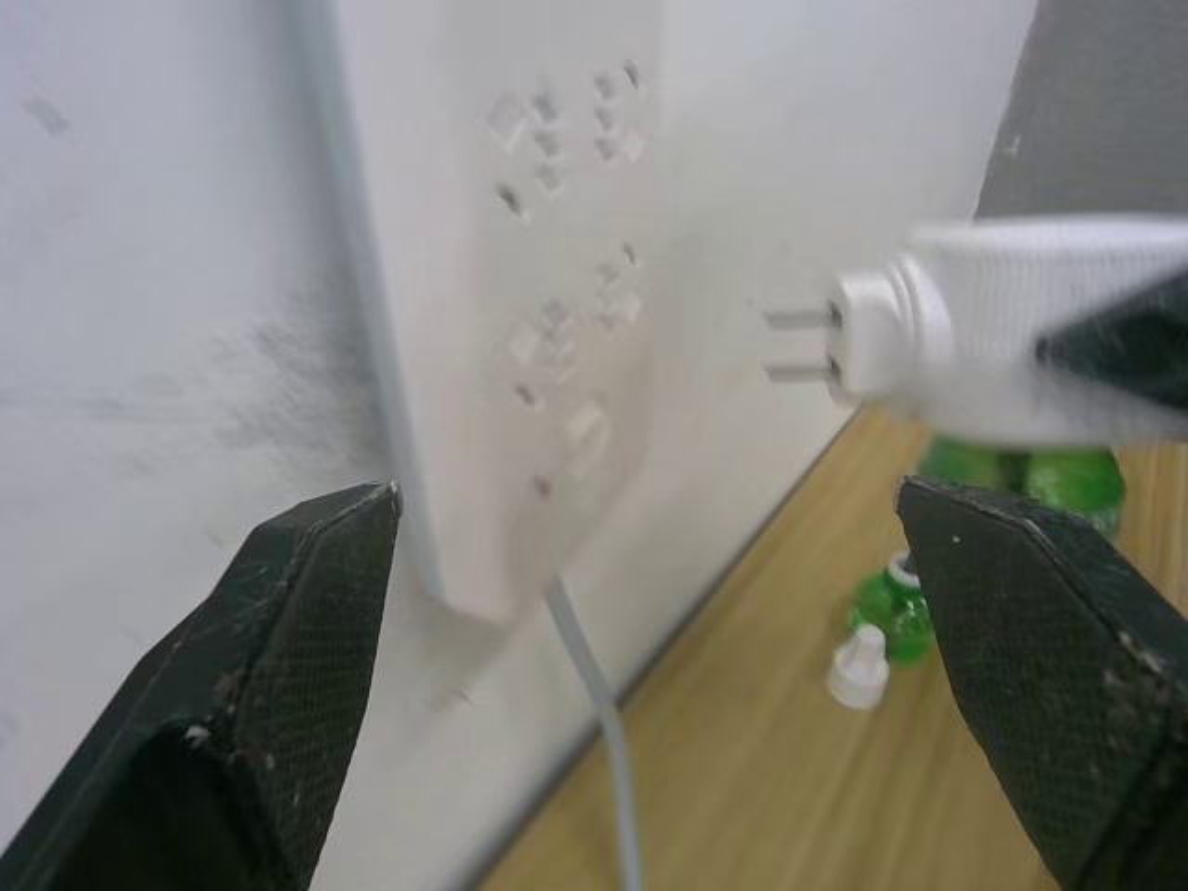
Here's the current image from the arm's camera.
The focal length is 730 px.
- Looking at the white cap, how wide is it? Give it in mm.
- 25 mm
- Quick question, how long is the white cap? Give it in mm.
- 42 mm
